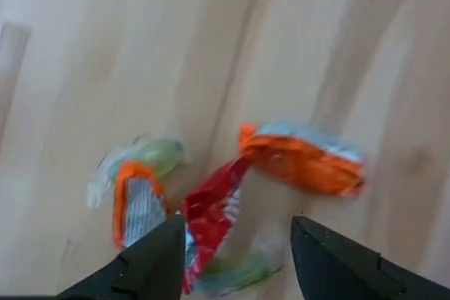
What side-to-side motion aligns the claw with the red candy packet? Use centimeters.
1.0 cm left
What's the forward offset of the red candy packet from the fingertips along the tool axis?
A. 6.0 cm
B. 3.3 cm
A
